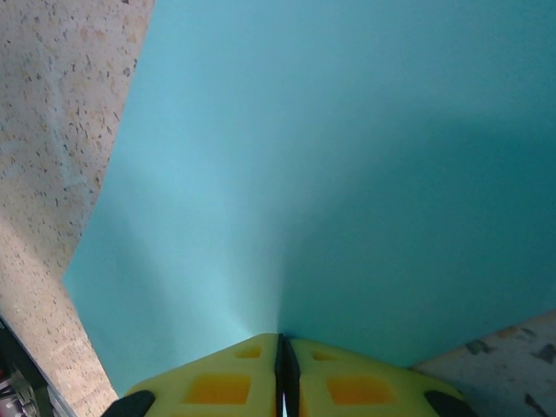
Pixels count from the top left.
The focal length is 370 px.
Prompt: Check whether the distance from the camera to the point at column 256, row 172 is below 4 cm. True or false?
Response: False

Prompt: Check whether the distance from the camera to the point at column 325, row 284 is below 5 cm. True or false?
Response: False

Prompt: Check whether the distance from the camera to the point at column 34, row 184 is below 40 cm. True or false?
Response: True

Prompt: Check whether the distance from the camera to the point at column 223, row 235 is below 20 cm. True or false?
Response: True

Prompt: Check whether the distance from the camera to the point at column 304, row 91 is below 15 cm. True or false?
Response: True

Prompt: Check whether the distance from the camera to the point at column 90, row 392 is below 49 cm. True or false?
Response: True

